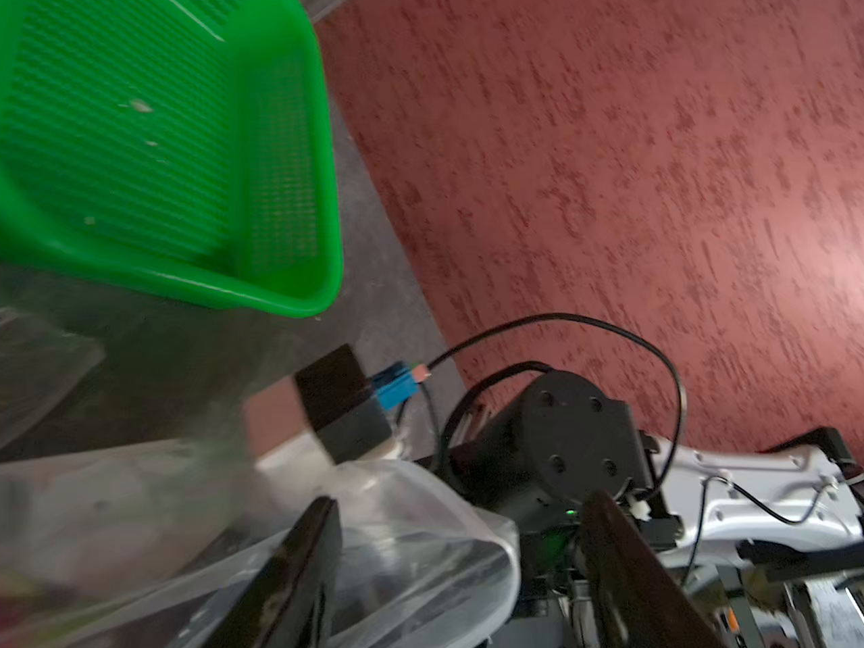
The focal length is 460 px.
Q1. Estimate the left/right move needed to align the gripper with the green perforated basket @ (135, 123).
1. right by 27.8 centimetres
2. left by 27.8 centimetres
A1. 2.

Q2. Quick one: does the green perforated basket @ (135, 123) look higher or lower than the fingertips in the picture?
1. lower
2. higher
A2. 2.

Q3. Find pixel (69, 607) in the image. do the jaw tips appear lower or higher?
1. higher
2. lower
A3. 1.

